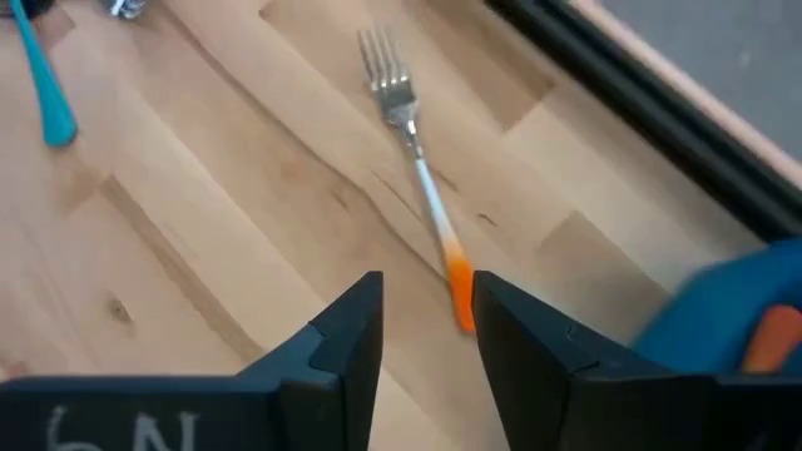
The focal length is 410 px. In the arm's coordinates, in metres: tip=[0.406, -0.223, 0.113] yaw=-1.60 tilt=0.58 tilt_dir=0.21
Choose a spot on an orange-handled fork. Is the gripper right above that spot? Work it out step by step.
Orange-handled fork: at (389, 73)
Spot straight below the gripper: (449, 302)
Offset right in the image ≈ -0.032 m
Offset up in the image ≈ 0.132 m
Image right, in the arm's axes = (cos(yaw), sin(yaw)) = (cos(-1.60), sin(-1.60)) = (-0.029, -1.000)
Image up, in the arm's axes = (-sin(yaw), cos(yaw)) = (1.000, -0.029)
Move = offset right * image right + offset up * image up = -0.032 * (-0.029, -1.000) + 0.132 * (1.000, -0.029) = (0.133, 0.028) m
Target = tip + move = (0.406, -0.223) + (0.133, 0.028) = (0.539, -0.195) m
Distance to move = sqrt(0.133^2 + 0.028^2) = 0.136 m
Lined up (within 0.02 m)? 0.136 >= 0.02, so no
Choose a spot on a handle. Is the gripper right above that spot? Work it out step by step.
Handle: at (458, 267)
Spot straight below the gripper: (449, 302)
Offset right in the image ≈ 0.005 m
Offset up in the image ≈ 0.018 m
Image right, in the arm's axes = (cos(yaw), sin(yaw)) = (cos(-1.60), sin(-1.60)) = (-0.029, -1.000)
Image up, in the arm's axes = (-sin(yaw), cos(yaw)) = (1.000, -0.029)
Move = offset right * image right + offset up * image up = 0.005 * (-0.029, -1.000) + 0.018 * (1.000, -0.029) = (0.018, -0.006) m
Target = tip + move = (0.406, -0.223) + (0.018, -0.006) = (0.424, -0.229) m
Distance to move = sqrt(0.018^2 + (-0.006)^2) = 0.019 m
Lined up (within 0.02 m)? 0.019 < 0.02, so yes
